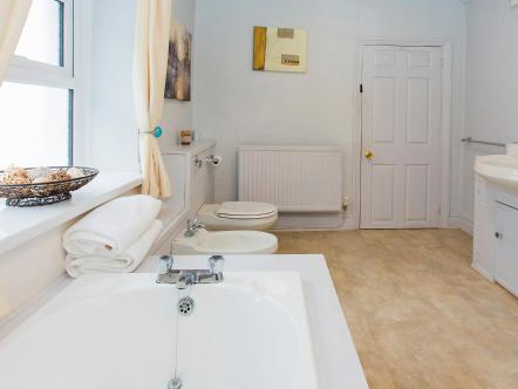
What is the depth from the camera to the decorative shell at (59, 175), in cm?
135.4
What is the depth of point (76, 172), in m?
1.47
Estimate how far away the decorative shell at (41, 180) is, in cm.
131.2
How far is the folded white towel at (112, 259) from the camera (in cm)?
131.9
